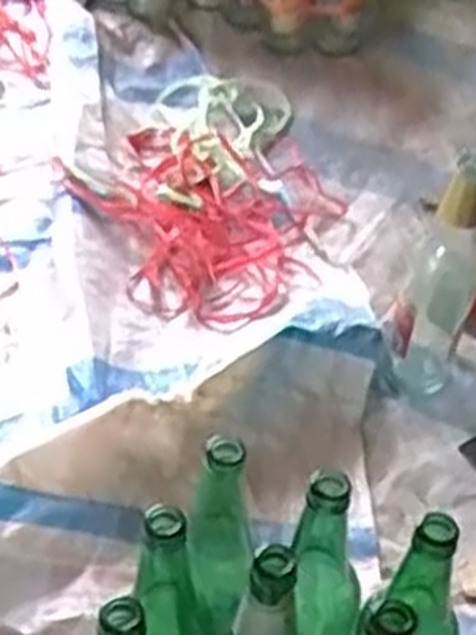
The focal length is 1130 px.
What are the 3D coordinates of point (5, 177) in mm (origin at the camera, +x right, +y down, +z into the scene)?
(-278, -167, 1354)

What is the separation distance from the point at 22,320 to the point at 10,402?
112 mm

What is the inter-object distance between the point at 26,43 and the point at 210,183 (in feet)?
1.416

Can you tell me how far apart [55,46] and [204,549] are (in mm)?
991

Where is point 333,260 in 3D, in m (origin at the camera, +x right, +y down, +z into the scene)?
(0.110, -0.065, 1.321)

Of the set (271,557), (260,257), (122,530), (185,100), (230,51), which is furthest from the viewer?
(230,51)

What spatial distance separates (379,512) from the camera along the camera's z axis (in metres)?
1.047

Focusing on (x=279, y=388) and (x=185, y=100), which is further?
(x=185, y=100)

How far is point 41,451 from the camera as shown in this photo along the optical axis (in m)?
0.978

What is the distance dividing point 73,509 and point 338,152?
0.712 m

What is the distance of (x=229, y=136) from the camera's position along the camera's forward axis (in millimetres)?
1455

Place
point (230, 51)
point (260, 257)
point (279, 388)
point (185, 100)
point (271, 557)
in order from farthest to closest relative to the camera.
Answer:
point (230, 51)
point (185, 100)
point (260, 257)
point (279, 388)
point (271, 557)

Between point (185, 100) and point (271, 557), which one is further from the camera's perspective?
point (185, 100)

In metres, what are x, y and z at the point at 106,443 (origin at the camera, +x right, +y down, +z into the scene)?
(-0.117, 0.112, 0.996)

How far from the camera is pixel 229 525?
0.795m

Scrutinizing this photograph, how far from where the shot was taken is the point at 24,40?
5.311 feet

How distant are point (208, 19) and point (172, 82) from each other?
0.809ft

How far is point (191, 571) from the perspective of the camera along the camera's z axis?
0.725 metres

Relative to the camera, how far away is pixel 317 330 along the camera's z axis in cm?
109.7

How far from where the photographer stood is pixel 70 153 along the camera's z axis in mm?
1337

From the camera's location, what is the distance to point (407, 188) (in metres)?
1.453

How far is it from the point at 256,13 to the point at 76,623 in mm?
1052

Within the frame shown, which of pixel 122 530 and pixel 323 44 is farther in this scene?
pixel 323 44
